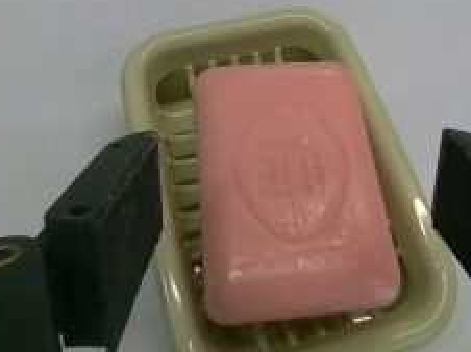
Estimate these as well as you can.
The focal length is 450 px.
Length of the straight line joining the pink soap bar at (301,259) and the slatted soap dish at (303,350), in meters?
0.026 meters or so.
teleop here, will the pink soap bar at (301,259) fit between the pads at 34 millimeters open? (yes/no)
No.
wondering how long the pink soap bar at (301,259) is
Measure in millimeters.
Around 74 millimeters long.
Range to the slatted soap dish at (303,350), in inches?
About 4.8 inches.
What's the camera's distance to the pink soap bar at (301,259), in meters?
0.118 meters.
